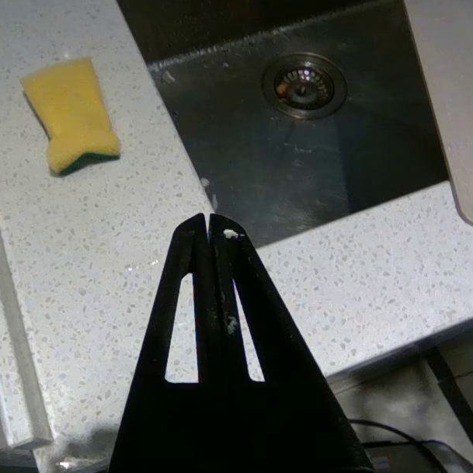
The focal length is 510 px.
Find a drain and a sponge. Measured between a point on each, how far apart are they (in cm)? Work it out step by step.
Drain: at (303, 78), depth ≈ 71.8 cm
Sponge: at (61, 86), depth ≈ 40.2 cm
Offset across the image ≈ 30.2 cm
Depth offset = 71.8 - 40.2 = 31.6 cm
Distance = √(offset across the image² + depth offset²) = √(30.2² + 31.6²) = 43.7 cm
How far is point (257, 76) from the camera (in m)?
0.71
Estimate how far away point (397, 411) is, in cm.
111.2
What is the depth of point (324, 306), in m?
0.34
